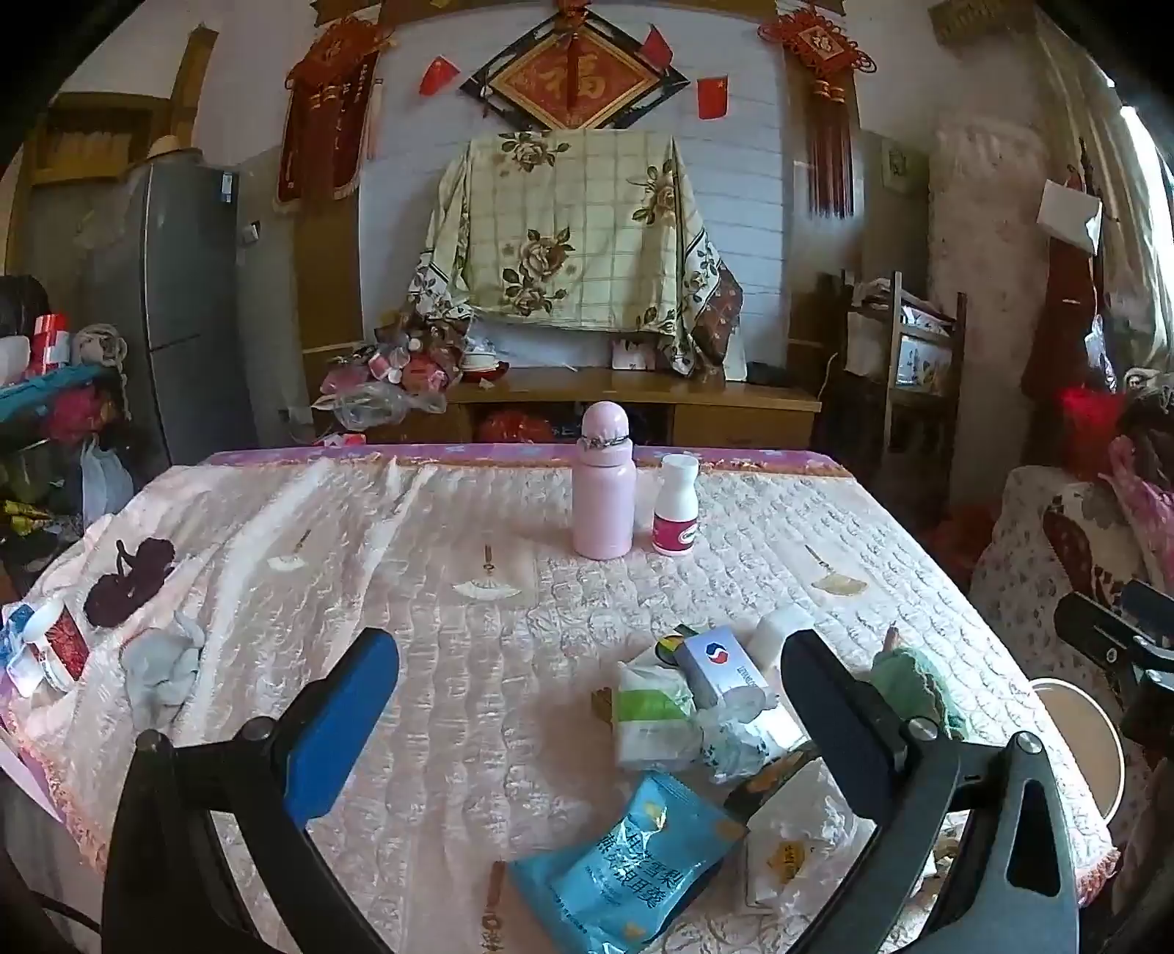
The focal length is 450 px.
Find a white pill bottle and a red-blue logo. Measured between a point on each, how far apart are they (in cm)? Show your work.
White pill bottle: pixel (677, 507), depth ≈ 48.0 cm
Red-blue logo: pixel (717, 653), depth ≈ 30.5 cm
Offset across the image ≈ 10.5 cm
Depth offset = 48.0 - 30.5 = 17.5 cm
Straight-line distance = √(offset across the image² + depth offset²) = √(10.5² + 17.5²) = 20.4 cm
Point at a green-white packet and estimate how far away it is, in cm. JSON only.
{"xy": [650, 716], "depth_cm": 25.8}
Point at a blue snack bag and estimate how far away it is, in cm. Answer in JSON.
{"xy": [632, 867], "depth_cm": 18.5}
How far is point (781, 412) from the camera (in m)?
1.442
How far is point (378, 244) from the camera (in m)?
1.464
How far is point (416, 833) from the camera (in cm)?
21.3
